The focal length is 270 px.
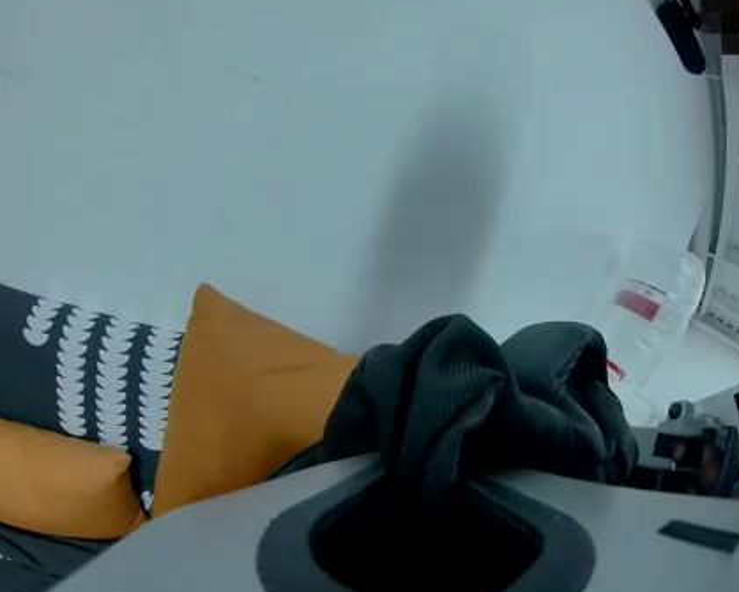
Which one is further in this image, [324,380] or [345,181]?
[345,181]

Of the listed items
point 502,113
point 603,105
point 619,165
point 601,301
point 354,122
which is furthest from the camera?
point 601,301

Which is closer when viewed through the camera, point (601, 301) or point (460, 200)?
point (460, 200)

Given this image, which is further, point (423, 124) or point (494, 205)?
point (494, 205)

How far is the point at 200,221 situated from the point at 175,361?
20.2 cm

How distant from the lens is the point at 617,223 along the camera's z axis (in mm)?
676

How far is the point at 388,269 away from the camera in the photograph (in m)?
0.48

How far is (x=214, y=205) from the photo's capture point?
346mm

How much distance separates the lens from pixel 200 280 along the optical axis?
37.5 cm

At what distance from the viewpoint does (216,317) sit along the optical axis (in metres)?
0.32

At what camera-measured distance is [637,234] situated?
2.415ft

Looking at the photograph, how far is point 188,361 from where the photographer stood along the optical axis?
0.992 feet

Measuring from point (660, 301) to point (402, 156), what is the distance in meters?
0.82

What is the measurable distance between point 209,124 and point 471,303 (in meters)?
0.57

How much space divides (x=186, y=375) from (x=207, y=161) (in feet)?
0.89

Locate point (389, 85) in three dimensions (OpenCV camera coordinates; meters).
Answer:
(0.020, -0.316, 0.351)

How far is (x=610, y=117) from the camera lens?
0.49 meters

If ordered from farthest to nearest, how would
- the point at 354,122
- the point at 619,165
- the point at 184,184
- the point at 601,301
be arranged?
the point at 601,301
the point at 619,165
the point at 354,122
the point at 184,184

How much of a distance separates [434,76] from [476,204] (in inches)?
9.41

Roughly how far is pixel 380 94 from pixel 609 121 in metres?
0.67

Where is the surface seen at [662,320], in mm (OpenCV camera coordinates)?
(838, 51, 500)

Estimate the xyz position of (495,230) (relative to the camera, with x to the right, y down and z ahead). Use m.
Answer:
(0.264, -0.145, 0.523)

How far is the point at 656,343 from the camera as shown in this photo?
0.51 meters
